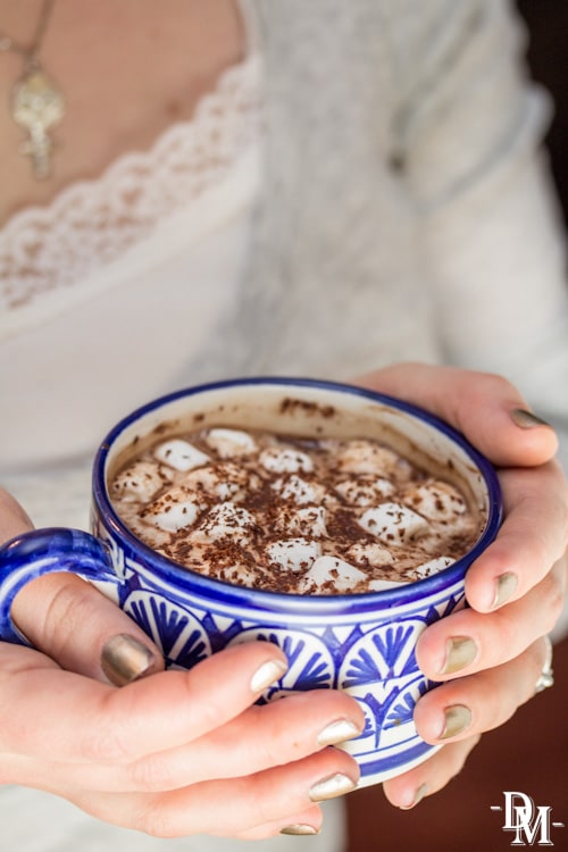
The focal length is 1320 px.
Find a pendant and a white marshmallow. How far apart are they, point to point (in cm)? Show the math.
Pendant: pixel (38, 116), depth ≈ 49.0 cm
White marshmallow: pixel (393, 523), depth ≈ 36.3 cm
Difference across the image ≈ 18.6 cm
Depth difference = 49.0 − 36.3 = 12.7 cm
Distance = √(difference across the image² + depth difference²) = √(18.6² + 12.7²) = 22.5 cm
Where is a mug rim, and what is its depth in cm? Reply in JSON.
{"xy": [293, 598], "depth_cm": 31.0}
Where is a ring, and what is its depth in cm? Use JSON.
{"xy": [545, 669], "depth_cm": 39.9}
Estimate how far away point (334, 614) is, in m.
0.31
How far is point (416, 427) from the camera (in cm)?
39.3
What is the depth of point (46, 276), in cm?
49.7
